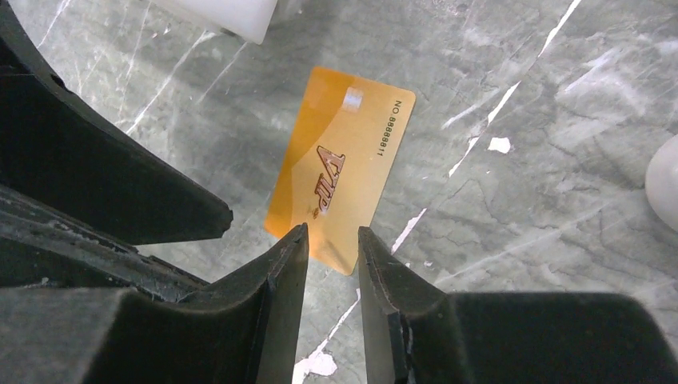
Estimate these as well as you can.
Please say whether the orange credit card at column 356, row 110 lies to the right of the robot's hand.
yep

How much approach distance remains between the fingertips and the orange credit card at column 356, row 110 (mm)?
around 46 millimeters

